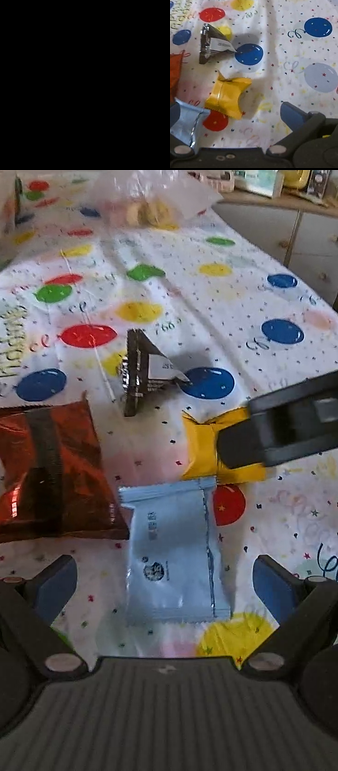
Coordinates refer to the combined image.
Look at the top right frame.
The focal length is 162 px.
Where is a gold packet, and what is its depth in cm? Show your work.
Position in the image: (228, 94)
Edges: (222, 113), (232, 78)
Span in pixels = √((232 − 222)² + (113 − 78)²) = 36 px
True span ≈ 4.9 cm
Distance = focal length × true span / span in pixels = 162 × 4.9 / 36 = 22.1 cm
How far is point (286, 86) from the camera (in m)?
0.210
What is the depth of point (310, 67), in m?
0.213
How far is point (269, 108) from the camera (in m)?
0.202
